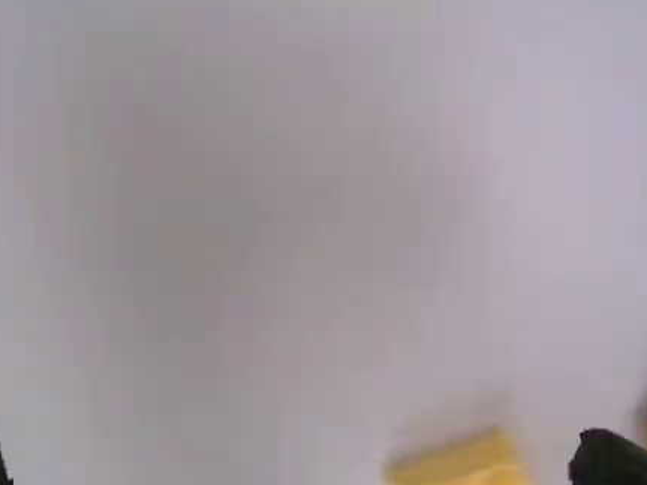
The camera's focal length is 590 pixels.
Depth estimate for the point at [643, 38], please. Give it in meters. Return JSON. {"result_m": 0.18}
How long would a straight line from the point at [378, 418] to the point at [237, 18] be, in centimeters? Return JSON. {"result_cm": 15}
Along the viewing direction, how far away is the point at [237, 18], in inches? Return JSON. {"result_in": 7}
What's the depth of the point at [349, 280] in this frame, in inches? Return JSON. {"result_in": 8}
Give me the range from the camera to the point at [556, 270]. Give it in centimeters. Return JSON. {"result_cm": 20}
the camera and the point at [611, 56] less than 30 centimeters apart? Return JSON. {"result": true}
